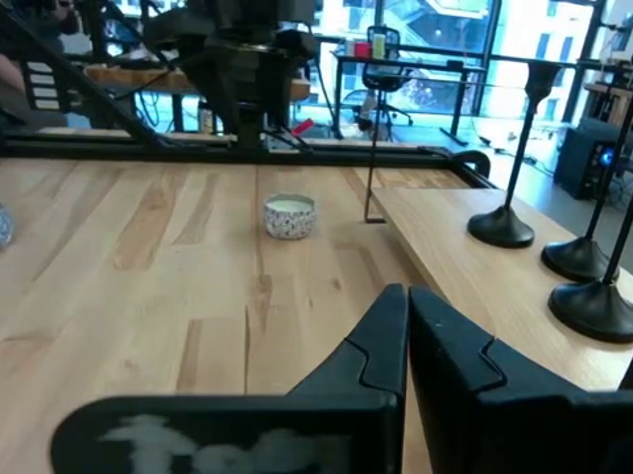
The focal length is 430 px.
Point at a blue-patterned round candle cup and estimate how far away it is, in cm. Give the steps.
Pixel: (288, 208)
Edges: (264, 216), (315, 216)
Apparent size = 315 - 264 = 51 px
Actual size ≈ 5.7 cm
Distance = focal length * actual size / apparent size = 430 * 5.7 / 51 = 48.1 cm
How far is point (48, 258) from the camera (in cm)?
40.0
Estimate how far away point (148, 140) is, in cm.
67.7
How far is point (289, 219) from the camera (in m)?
0.474
